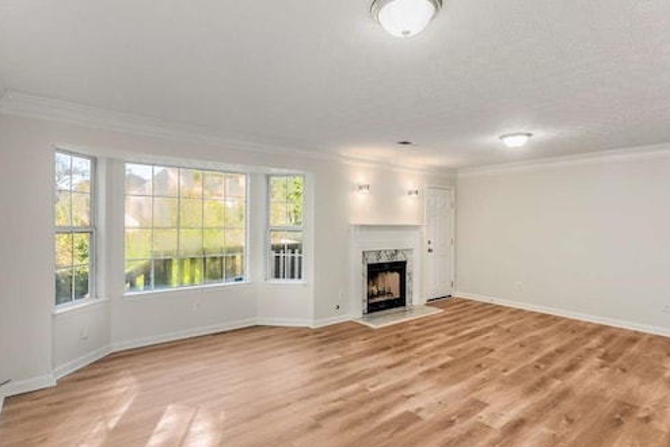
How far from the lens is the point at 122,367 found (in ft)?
11.6

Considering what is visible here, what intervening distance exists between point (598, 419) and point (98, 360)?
4591mm

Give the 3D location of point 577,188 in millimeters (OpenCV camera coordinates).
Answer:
(3772, -540, 5667)

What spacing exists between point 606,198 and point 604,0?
4580 mm

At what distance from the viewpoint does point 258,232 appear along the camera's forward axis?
5.17 metres

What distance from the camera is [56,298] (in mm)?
3417

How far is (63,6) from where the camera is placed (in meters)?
1.77

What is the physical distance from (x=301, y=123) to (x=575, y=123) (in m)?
2.92

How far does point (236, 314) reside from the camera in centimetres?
492

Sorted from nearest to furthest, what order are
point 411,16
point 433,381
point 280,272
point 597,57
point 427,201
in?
point 411,16 < point 597,57 < point 433,381 < point 280,272 < point 427,201

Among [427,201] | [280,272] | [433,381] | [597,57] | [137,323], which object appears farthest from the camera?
[427,201]

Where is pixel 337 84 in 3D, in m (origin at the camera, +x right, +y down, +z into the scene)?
(0.01, -1.08, 2.78)

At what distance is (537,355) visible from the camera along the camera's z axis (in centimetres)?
406

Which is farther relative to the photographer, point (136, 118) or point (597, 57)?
point (136, 118)

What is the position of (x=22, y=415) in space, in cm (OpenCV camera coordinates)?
(-236, 145, 264)

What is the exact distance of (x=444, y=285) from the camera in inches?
280

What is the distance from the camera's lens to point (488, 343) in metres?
4.45

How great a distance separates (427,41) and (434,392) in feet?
9.13

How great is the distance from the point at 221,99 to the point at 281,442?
2732 millimetres

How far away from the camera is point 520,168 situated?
20.7 ft

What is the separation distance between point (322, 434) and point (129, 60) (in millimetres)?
2869

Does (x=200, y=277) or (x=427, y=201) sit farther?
(x=427, y=201)

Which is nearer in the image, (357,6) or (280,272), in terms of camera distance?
(357,6)
